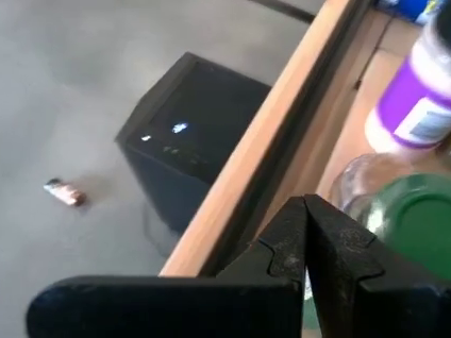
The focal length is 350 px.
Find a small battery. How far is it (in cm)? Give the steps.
Pixel: (60, 189)
Edge pixels: (47, 181), (82, 203)
Size in pixels = sqrt((82 - 47)^2 + (203 - 181)^2) = 41 px
True size ≈ 12.1 cm
Distance = focal length * true size / size in pixels = 350 * 12.1 / 41 = 103.3 cm
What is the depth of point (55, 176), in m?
0.991
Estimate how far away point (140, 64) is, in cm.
122.9
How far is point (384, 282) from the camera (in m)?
0.056
